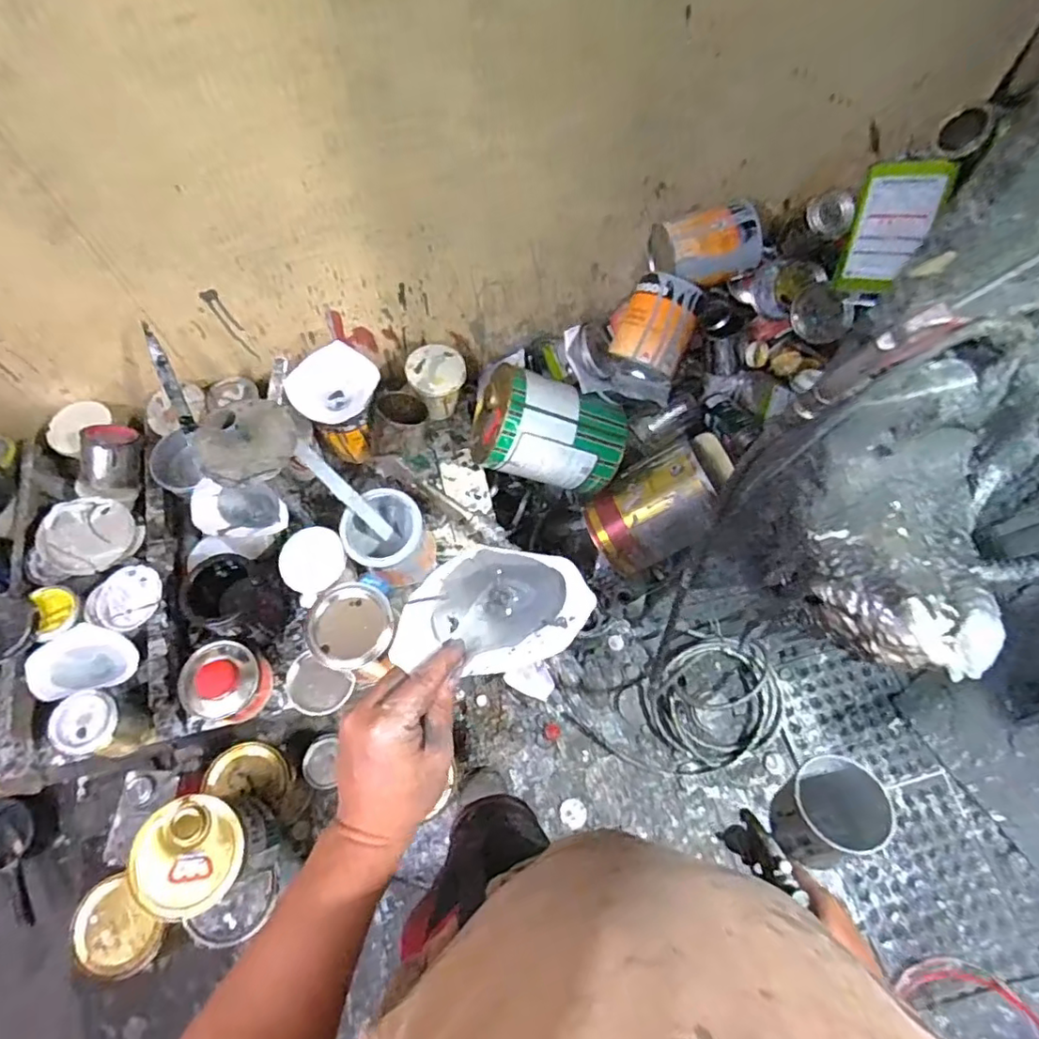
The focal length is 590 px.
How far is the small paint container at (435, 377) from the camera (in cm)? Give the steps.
Endpoints: (435, 343), (435, 421)
True size ≈ 12.7 cm
Size in the image = 421 − 343 = 78 px
Depth = focal length × true size / size in the image = 590 × 12.7 / 78 = 96.1 cm
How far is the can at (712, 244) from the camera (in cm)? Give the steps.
Endpoints: (648, 260), (763, 236)
True size ≈ 17.4 cm
Size in the image = √((763 − 648)² + (260 − 236)²) = 117 px
Depth = focal length × true size / size in the image = 590 × 17.4 / 117 = 87.7 cm
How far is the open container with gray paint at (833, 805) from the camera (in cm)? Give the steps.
Endpoints: (768, 812), (895, 812)
True size ≈ 11.4 cm
Size in the image = 895 − 768 = 127 px
Depth = focal length × true size / size in the image = 590 × 11.4 / 127 = 53.0 cm
